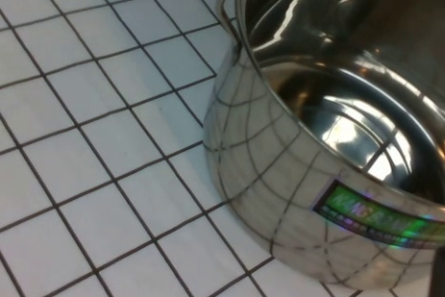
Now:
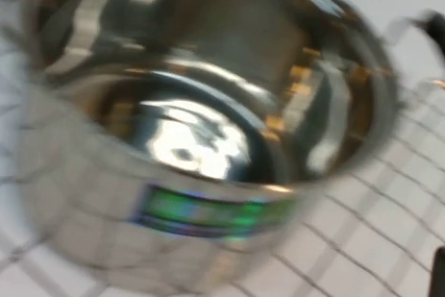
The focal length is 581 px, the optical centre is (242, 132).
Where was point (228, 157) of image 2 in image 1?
[392, 165]
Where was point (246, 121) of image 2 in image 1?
[418, 135]
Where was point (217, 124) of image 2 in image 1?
[389, 132]
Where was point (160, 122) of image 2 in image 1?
[338, 118]
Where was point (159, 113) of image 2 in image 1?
[337, 110]
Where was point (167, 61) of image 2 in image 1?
[353, 60]
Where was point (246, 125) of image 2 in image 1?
[417, 139]
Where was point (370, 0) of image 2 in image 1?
out of view
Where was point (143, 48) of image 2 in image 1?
[331, 44]
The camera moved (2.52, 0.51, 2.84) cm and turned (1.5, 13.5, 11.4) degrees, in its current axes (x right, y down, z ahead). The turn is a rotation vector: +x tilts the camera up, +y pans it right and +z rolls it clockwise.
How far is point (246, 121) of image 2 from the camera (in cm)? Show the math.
In image 1: (418, 135)
Lens distortion: small
With the camera's turn undone = (418, 135) rotated by (-1.5, -13.5, -11.4) degrees = (276, 130)
Shift in x = 276 - 246 = 30 px
Pixels from centre = 276 - 242 = 34 px
Depth = (focal length · move right - pixels from centre · move ahead) / shift = (581 · 2.52 - 34 · 2.84) / 30 = (1464.12 - 96.56) / 30 = 1367.56 / 30 = 45.6 cm
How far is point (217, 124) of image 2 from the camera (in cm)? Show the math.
In image 1: (389, 132)
Lens distortion: small
With the camera's turn undone = (389, 132) rotated by (-1.5, -13.5, -11.4) degrees = (249, 132)
Shift in x = 249 - 217 = 32 px
Pixels from centre = 249 - 242 = 7 px
Depth = (focal length · move right - pixels from centre · move ahead) / shift = (581 · 2.52 - 7 · 2.84) / 32 = (1464.12 - 19.88) / 32 = 1444.24 / 32 = 45.1 cm
